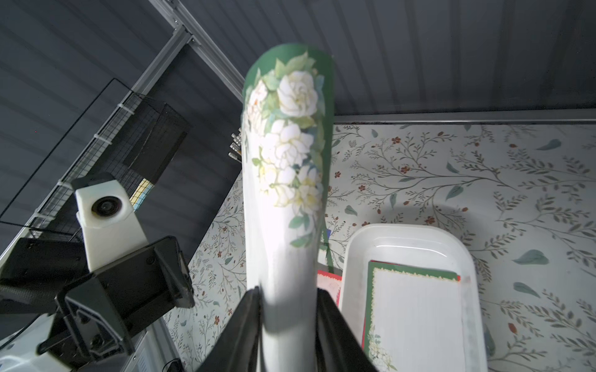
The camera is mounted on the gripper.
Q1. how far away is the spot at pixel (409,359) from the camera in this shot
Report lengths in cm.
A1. The spot at pixel (409,359) sits about 29.1 cm away.

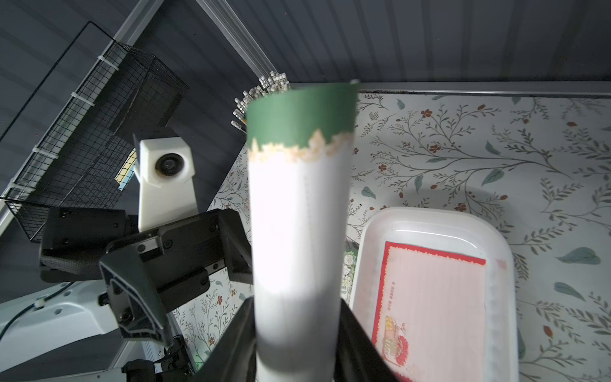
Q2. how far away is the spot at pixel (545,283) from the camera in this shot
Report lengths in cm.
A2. The spot at pixel (545,283) sits about 25.0 cm away.

